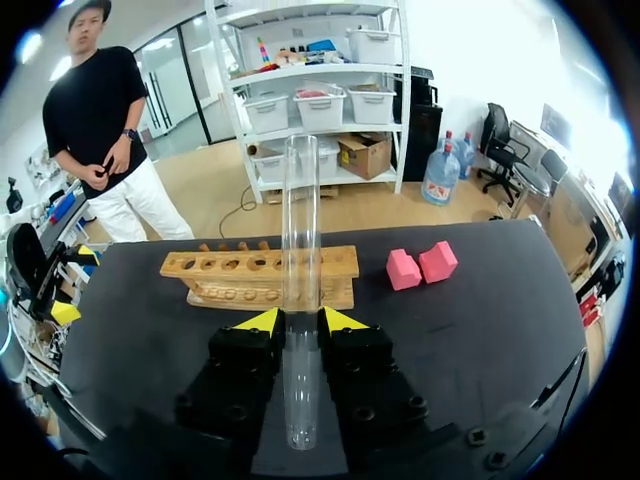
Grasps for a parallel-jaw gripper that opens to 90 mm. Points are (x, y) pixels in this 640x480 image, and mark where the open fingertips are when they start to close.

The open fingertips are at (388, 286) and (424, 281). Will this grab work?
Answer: Yes

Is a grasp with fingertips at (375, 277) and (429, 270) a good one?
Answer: No

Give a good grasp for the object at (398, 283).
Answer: [[380, 254], [425, 293]]

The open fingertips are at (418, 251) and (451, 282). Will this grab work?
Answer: Yes

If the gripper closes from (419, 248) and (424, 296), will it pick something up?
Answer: No

